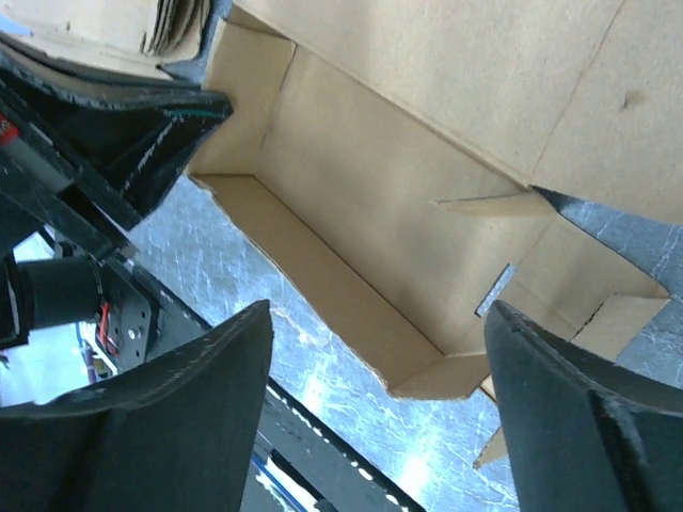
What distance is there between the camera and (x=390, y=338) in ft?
0.737

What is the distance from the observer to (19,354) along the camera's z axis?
0.658 meters

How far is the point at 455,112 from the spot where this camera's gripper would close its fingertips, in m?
0.075

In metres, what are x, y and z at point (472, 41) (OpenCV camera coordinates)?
(0.043, -0.071, 0.148)

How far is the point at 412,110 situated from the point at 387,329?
10.8 cm

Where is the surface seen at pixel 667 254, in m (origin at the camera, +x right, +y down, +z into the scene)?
(0.122, -0.001, 0.161)

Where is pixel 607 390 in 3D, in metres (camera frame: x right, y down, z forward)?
(0.044, 0.022, 0.072)

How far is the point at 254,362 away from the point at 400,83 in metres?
0.113

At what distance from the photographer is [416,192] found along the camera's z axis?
0.751 feet

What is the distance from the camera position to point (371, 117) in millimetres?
241

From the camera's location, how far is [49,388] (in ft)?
1.956

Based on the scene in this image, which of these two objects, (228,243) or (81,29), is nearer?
(228,243)

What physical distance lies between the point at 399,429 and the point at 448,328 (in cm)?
6.9

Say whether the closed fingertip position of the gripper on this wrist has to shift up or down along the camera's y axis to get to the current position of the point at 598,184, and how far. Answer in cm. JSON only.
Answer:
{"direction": "up", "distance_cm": 3.9}

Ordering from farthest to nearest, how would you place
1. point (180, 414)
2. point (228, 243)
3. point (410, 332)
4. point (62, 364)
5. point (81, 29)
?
point (62, 364) > point (81, 29) > point (228, 243) > point (410, 332) > point (180, 414)

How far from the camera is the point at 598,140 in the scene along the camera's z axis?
127mm

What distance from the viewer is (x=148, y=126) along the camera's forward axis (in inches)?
8.73

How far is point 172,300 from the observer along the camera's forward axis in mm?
395

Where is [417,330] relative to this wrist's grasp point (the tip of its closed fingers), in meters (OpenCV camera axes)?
(0.028, 0.021, 0.088)

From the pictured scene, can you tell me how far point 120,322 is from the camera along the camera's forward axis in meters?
0.439

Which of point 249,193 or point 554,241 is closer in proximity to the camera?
point 554,241

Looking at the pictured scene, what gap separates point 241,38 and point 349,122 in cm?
6.8

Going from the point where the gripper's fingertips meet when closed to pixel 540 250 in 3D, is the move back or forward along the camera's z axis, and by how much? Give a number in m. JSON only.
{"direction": "forward", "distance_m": 0.043}

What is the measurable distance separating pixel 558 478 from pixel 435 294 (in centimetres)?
14.6

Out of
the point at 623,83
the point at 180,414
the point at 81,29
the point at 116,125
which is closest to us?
the point at 180,414

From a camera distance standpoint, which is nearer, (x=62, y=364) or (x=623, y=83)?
(x=623, y=83)

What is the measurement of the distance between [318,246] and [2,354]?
2.152ft
